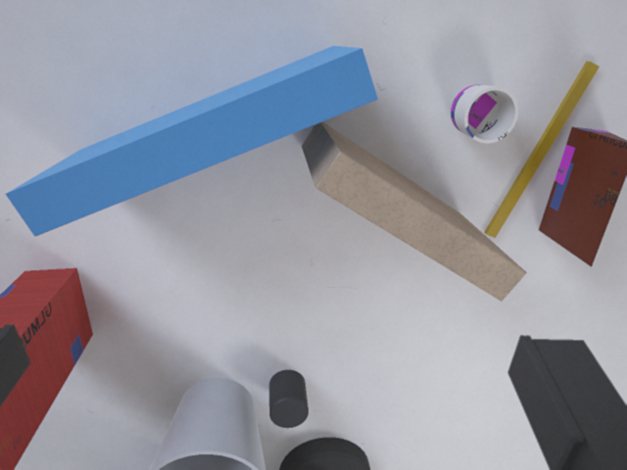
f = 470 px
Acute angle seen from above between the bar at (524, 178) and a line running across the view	66°
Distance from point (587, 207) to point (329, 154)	199 mm
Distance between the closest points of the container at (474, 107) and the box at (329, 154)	47 mm
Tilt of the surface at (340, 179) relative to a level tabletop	0°
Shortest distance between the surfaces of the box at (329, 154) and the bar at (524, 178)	27 mm
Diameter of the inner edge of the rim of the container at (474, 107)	32 mm
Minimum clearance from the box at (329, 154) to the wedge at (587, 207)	69 mm
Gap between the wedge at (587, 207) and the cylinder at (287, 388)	233 mm
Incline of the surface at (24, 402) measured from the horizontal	90°
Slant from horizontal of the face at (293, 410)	0°
